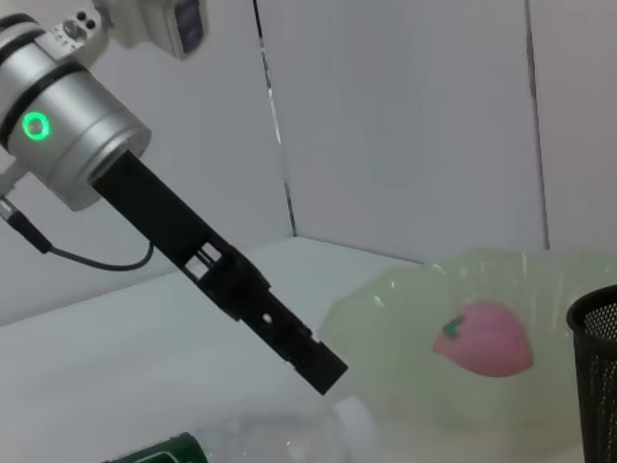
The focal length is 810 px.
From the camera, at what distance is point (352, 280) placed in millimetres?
810

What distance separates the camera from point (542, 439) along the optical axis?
0.464 meters

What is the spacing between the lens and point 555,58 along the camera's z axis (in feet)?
2.029

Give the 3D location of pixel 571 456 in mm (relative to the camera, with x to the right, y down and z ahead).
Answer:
(141, 121, 443)

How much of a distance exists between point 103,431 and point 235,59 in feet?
1.671

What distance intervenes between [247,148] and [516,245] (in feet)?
1.239

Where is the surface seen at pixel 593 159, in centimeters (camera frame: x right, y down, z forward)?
(21.2, -5.4, 61.7)

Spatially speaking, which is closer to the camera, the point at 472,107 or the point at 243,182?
the point at 472,107

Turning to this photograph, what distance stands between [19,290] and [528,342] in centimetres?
54.9

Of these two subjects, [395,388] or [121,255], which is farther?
[121,255]

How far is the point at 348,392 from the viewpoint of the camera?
55.8 cm

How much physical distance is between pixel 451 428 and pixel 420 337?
10.4 cm

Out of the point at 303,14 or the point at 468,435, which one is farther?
the point at 303,14

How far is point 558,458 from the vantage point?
0.444 meters

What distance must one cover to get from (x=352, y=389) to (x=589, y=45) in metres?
0.297

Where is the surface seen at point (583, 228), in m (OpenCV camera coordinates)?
(0.214, -0.003, 0.643)

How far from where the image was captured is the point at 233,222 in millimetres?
975

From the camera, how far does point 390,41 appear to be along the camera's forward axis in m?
0.770

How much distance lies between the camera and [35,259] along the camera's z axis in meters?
0.858

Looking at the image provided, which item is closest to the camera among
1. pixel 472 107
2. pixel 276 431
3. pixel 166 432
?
pixel 276 431

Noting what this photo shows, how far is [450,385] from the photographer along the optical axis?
0.478m

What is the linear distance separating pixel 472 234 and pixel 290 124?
295mm

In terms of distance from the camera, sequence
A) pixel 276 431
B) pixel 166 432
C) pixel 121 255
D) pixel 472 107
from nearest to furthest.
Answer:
pixel 276 431, pixel 166 432, pixel 472 107, pixel 121 255
